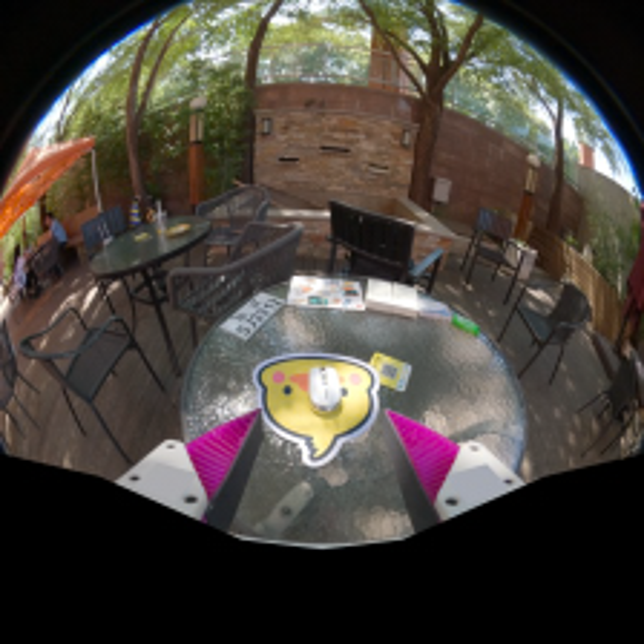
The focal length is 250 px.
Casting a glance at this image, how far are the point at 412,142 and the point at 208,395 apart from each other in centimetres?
443.6

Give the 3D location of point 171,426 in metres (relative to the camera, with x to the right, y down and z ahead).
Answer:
(-0.775, 0.541, 1.030)

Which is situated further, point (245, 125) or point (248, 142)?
point (248, 142)

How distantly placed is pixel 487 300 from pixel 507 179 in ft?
11.70

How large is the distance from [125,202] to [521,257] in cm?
565.3

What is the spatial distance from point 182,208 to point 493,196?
580.2 centimetres

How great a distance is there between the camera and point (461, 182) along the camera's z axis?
3670 millimetres

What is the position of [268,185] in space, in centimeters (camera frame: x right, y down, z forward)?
(-89.3, -226.3, 369.8)

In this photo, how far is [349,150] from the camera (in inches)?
130.82

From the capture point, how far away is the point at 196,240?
1066 mm

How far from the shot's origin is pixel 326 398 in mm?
418

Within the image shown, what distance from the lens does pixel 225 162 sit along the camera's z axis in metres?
2.85

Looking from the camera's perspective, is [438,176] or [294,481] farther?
[438,176]

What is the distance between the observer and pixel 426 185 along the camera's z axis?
3.63 m

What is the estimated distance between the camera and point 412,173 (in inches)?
138.22

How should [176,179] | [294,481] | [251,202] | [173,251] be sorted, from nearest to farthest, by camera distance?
[294,481], [173,251], [251,202], [176,179]

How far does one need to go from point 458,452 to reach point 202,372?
48.4cm

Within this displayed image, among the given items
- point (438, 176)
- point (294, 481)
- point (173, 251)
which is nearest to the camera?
point (294, 481)

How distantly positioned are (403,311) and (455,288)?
6.789 feet

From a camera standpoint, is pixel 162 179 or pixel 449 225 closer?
pixel 162 179

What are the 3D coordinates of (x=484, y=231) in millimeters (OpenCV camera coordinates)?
(1859, -1030, 2308)

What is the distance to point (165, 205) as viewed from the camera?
3.26 metres

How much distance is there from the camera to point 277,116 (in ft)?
9.58
